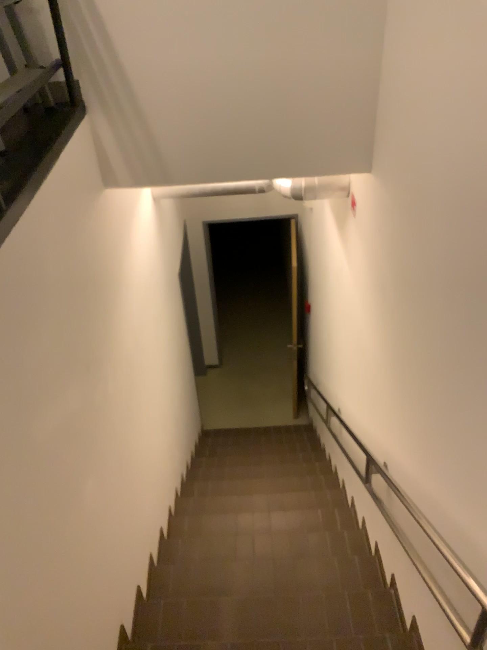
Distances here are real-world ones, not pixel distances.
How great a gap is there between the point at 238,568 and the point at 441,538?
1.34 m

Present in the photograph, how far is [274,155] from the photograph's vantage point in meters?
2.38

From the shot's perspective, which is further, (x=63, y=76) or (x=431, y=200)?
(x=63, y=76)

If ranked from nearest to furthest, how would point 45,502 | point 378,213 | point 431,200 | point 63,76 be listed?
point 45,502 < point 431,200 < point 63,76 < point 378,213

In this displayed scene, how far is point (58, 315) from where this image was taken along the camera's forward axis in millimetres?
1744

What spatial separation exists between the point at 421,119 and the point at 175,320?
3.14m

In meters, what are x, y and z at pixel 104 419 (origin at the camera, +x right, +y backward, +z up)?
(-0.55, -2.18, -0.40)

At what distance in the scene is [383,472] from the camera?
256 cm

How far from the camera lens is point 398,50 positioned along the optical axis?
190 cm

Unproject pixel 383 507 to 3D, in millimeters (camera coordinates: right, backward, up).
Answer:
(655, -2541, -883)

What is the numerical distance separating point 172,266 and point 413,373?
2.92 m

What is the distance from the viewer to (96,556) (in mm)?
1948

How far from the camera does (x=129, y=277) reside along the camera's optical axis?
2.89m

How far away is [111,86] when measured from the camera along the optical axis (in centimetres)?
220

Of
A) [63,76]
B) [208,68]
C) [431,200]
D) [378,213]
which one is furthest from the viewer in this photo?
[378,213]

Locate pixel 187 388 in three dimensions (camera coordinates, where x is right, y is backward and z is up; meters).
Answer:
(-0.48, -4.83, -0.62)

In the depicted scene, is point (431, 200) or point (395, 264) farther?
point (395, 264)

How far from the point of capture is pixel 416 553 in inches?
81.3

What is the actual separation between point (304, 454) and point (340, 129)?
3.12 metres

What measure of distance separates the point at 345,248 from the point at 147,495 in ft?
5.88

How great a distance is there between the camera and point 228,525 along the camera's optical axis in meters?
3.29

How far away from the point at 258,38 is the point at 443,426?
5.18 ft

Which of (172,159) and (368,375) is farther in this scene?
(368,375)
